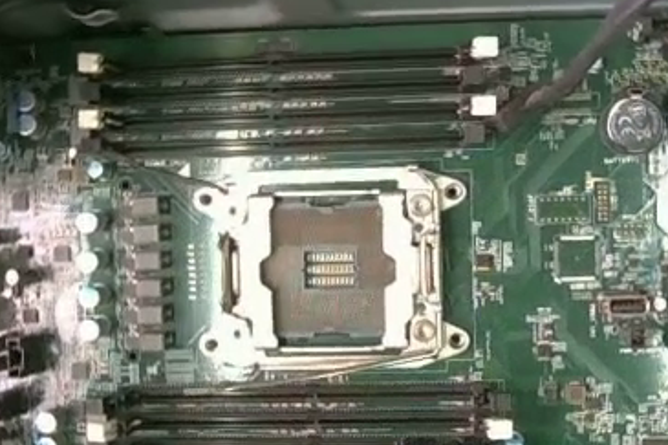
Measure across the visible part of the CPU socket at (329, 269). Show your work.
Actual size: about 8.4 cm
Opposite edges: (218, 273), (440, 267)
Apparent size = sqrt((440 - 218)^2 + (273 - 267)^2) = 222 px
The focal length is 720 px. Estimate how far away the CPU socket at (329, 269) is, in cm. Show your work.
Depth = focal length * actual size / apparent size = 720 * 8.4 / 222 = 27.2 cm
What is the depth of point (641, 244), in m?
0.27
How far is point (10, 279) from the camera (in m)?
0.28
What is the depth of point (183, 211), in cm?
28.0
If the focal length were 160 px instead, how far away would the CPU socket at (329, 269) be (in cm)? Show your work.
Depth = focal length * actual size / apparent size = 160 * 8.4 / 222 = 6.1 cm
